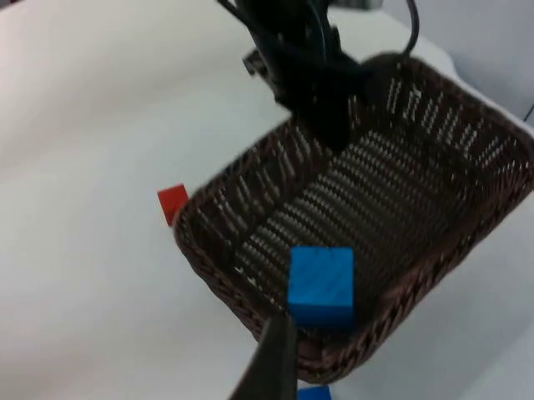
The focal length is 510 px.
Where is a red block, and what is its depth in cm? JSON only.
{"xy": [173, 197], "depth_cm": 53.8}
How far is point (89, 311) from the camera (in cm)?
50.0
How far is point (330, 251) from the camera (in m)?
0.454
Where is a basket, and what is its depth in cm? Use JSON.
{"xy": [432, 170], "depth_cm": 56.9}
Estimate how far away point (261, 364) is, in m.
0.092
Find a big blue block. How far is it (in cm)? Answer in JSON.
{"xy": [321, 271], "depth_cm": 44.4}
